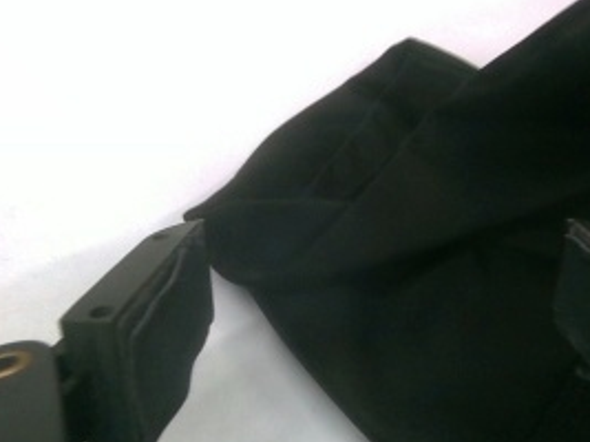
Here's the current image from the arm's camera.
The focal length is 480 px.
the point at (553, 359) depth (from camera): 11.9 cm.
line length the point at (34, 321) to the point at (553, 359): 13.8 cm.
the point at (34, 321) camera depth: 13.4 cm.
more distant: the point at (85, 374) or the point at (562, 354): The point at (562, 354).
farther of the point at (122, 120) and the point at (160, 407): The point at (122, 120).
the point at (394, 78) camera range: 18.6 cm.
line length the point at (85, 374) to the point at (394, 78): 15.7 cm.
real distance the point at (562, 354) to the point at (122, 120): 15.6 cm.
